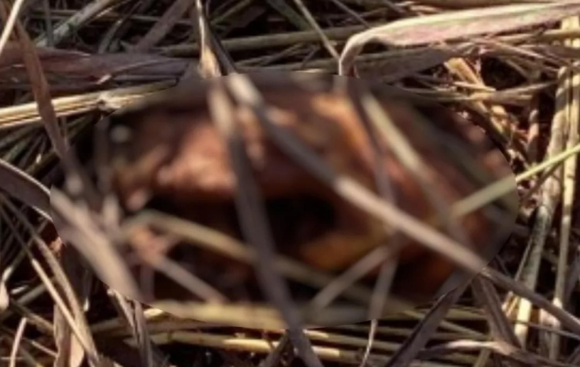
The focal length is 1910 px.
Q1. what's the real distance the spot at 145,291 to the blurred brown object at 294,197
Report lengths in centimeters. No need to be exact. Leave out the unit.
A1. 4

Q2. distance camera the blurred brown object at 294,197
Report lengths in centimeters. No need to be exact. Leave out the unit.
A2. 39

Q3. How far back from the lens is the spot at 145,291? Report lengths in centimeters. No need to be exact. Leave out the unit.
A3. 41

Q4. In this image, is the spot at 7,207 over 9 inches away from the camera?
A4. Yes

